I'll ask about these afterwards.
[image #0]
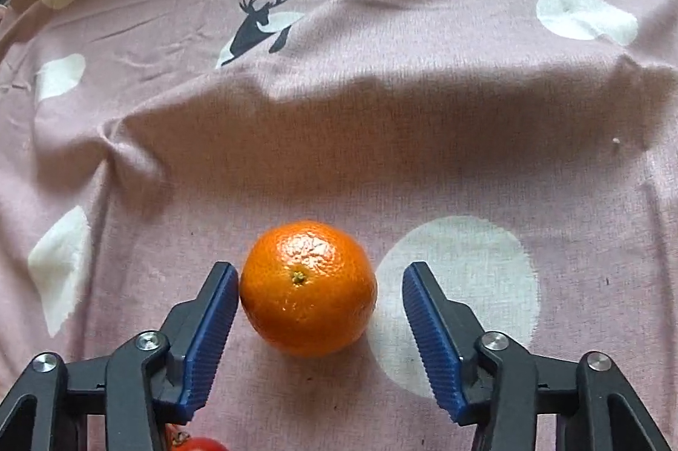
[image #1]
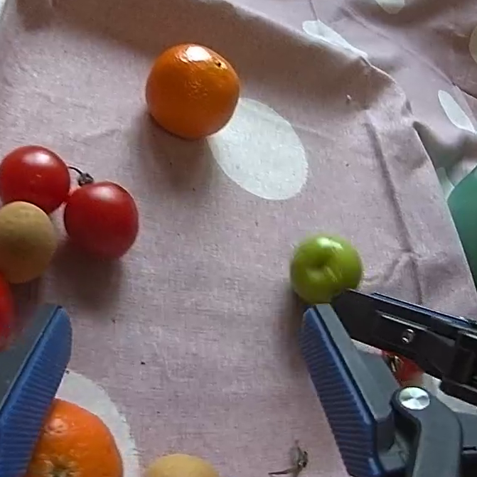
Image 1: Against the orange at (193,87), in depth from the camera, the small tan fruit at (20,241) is closer.
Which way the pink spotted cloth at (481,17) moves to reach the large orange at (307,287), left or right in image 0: left.
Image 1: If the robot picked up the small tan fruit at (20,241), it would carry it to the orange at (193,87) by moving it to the right in the frame.
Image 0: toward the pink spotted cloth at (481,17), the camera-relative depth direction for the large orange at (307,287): farther
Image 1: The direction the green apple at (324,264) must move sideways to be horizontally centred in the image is left.
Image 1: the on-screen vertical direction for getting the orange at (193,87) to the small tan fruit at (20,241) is down
